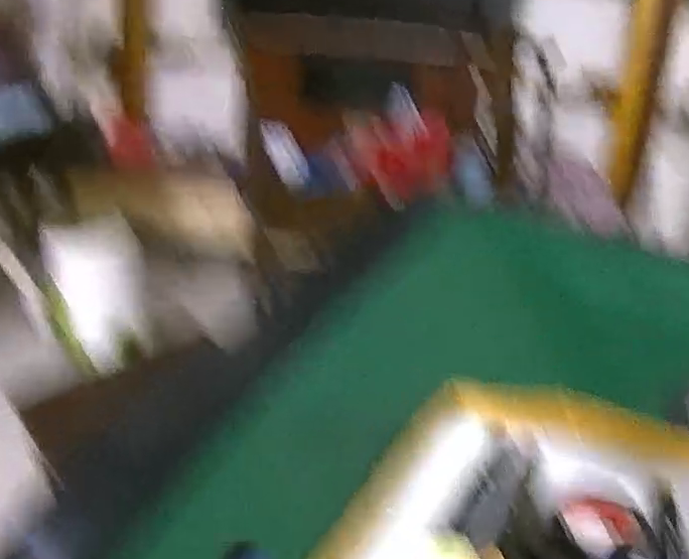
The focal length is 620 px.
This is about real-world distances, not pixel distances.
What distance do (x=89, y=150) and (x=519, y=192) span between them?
4.298 feet

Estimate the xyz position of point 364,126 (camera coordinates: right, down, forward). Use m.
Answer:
(0.069, -0.640, 2.537)

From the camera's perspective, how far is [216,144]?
2725mm

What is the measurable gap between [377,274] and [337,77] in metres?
2.092

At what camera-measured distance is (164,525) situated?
289 millimetres

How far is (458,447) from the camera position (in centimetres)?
34.3

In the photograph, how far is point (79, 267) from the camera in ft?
5.531

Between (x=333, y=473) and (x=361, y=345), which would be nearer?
(x=333, y=473)

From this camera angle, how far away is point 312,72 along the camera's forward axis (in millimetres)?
2533

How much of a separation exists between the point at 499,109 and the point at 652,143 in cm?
91.1

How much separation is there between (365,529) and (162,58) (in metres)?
2.893

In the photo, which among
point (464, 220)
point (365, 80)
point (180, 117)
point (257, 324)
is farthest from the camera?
point (180, 117)

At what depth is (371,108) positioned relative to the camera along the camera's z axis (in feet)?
8.212

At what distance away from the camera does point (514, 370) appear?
44.9cm

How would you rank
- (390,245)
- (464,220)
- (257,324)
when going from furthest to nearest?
(464,220) → (390,245) → (257,324)

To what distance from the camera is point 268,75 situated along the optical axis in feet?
8.529

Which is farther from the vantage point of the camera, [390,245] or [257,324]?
[390,245]

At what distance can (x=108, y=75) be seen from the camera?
2.791m

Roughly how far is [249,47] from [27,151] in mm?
1217

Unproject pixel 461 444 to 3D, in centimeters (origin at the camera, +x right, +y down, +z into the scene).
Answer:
(6.8, 9.5, 34.5)

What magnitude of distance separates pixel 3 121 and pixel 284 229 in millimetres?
892

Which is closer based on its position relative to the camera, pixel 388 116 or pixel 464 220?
pixel 464 220

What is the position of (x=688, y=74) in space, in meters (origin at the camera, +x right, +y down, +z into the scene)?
(1.245, -0.834, 1.995)
